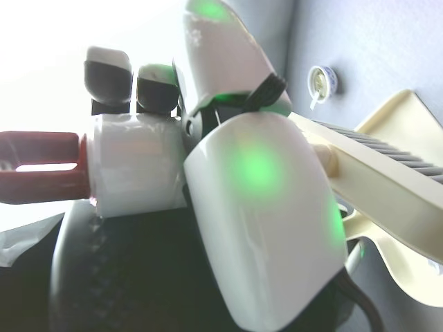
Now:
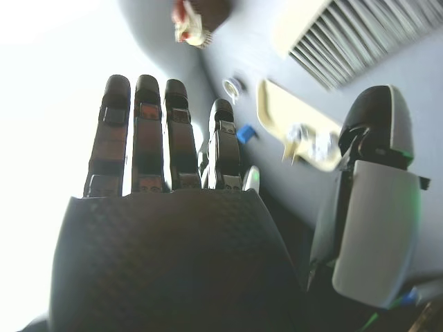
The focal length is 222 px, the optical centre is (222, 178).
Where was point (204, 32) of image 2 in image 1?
out of view
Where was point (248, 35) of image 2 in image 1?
out of view
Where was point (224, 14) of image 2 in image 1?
out of view
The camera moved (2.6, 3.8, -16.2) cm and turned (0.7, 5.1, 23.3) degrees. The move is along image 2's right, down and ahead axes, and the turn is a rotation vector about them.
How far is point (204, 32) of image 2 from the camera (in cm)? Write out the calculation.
Same point in image 1: out of view, so can't triangulate
Depth by eye ≈ 29.3 cm
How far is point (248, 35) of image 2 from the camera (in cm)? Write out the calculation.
Same point in image 1: out of view, so can't triangulate
Depth by eye ≈ 31.9 cm
